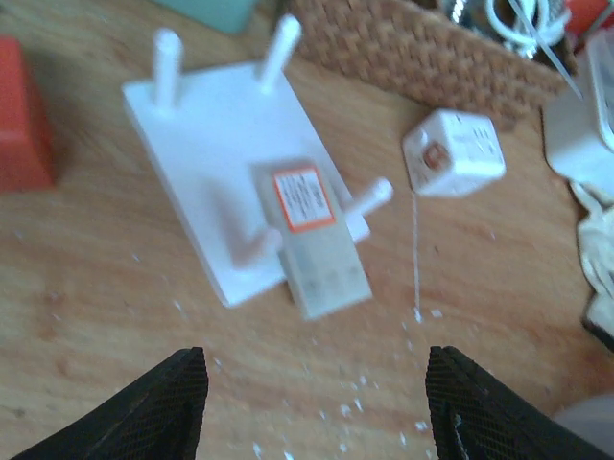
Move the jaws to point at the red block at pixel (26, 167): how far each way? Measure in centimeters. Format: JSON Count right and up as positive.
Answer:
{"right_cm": -15.1, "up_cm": 2.0}
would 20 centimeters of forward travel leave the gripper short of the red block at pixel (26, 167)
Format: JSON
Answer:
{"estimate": false}
